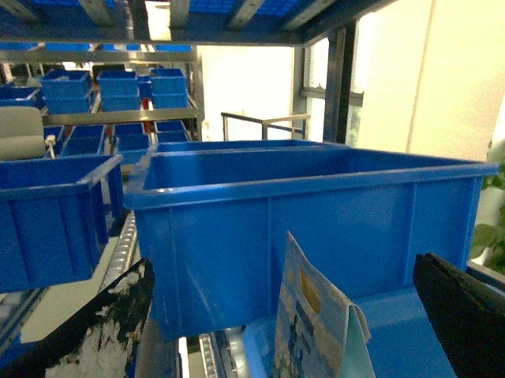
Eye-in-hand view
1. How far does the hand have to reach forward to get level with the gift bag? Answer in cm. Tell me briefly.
Looks like 5.9 cm.
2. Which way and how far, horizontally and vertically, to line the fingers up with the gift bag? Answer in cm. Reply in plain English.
3.3 cm to the right and 11.6 cm down in the gripper frame.
